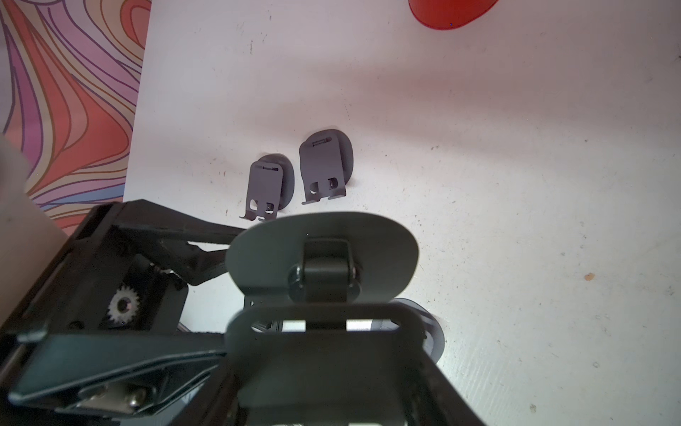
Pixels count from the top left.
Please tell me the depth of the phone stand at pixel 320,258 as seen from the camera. 9.1 centimetres
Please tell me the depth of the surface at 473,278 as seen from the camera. 26.8 centimetres
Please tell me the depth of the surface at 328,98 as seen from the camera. 34.1 centimetres
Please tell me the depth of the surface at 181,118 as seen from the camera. 47.4 centimetres
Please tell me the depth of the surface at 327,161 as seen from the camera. 32.1 centimetres
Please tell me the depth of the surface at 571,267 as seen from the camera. 23.3 centimetres
